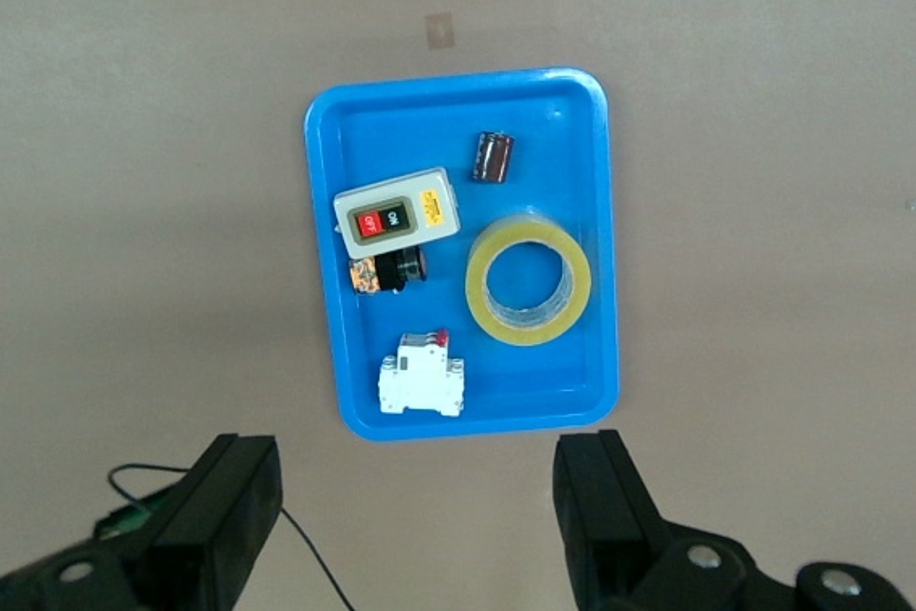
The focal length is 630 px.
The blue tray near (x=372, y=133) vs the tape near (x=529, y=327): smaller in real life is the tape.
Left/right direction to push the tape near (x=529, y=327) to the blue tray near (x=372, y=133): left.
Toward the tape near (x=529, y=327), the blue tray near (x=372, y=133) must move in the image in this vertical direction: down.
